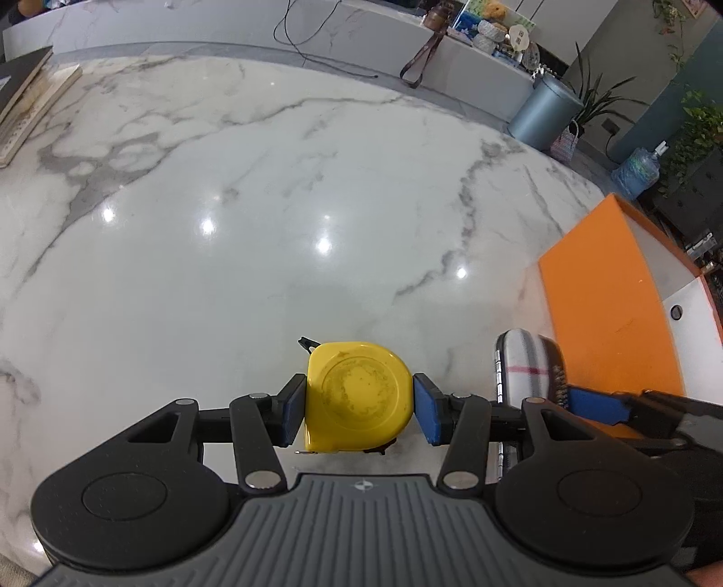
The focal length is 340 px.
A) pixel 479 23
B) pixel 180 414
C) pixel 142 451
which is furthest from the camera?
pixel 479 23

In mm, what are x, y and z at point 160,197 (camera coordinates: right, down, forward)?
(-158, -82, 221)

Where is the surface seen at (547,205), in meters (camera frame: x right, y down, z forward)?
(0.254, -0.134, 0.402)

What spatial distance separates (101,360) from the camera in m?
0.157

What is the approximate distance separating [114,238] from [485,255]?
313 millimetres

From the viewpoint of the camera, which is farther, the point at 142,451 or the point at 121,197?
the point at 121,197

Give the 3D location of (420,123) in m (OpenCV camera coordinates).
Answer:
(0.075, -0.230, 0.388)

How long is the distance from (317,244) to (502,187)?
0.866 feet

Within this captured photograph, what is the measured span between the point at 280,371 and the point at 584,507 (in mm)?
175

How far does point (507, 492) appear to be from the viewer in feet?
0.174

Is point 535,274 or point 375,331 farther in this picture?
point 535,274

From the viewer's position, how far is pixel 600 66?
125.1cm

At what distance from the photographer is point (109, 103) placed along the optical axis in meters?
0.252

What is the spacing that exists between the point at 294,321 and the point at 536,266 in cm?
25.7

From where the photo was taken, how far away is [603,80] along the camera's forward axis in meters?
1.305

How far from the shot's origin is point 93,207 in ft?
0.644

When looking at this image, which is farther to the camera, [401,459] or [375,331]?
[375,331]

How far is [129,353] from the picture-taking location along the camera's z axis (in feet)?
0.544

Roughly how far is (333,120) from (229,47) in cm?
137.1

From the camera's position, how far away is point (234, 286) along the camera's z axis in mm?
209

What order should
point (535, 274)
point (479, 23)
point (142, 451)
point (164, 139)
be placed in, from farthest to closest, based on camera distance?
point (479, 23), point (535, 274), point (164, 139), point (142, 451)

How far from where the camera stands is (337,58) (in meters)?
1.273

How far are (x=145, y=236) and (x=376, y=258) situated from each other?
0.571ft
